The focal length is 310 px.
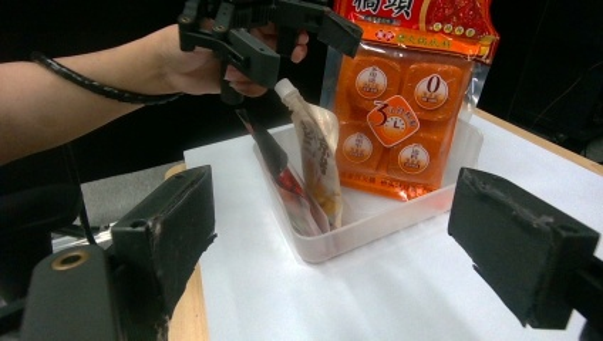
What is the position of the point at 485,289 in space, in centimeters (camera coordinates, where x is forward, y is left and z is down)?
(28.7, -17.3, 11.2)

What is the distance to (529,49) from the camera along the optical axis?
47.07 inches

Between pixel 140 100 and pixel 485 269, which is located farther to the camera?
pixel 140 100

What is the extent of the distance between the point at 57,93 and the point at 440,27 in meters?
0.411

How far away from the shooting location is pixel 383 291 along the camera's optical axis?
0.296 meters

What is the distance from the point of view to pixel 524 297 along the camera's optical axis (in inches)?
2.51

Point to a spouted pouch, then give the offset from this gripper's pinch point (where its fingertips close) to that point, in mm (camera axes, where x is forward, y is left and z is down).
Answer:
(317,166), offset (185, -7, -9)

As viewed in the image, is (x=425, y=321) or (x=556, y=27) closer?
(x=425, y=321)

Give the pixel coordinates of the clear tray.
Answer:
[398,222]

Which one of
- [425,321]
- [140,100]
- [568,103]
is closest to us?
[425,321]

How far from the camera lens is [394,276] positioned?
309 mm

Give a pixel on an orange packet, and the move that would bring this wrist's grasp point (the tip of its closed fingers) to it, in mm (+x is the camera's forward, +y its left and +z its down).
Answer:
[398,135], offset (258, -109, -48)

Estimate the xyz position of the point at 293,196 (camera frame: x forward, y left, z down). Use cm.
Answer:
(29.6, 0.7, 2.6)

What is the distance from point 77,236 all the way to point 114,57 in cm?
139.6

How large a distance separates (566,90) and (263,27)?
1464 millimetres

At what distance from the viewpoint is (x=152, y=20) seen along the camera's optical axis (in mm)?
981

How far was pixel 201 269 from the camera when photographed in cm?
34.2

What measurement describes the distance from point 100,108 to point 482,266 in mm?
381

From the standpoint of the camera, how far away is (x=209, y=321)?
29.1 cm

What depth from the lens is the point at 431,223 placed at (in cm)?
35.8
